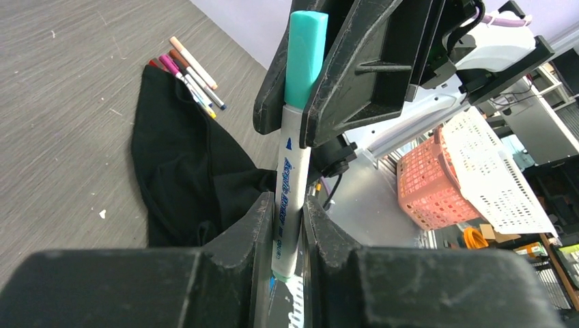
The point at <417, 240> appears at a camera distance of 818 millimeters.
Between the point at <499, 172> and the point at <140, 175>, the more distant from the lens is the point at <499, 172>.
Measured in 3D, the distance from the point at <145, 128> to the point at <73, 169> is 107 millimeters.
When the point at <557, 177> and the point at <100, 214> are compared by camera distance, the farther is the point at <557, 177>.
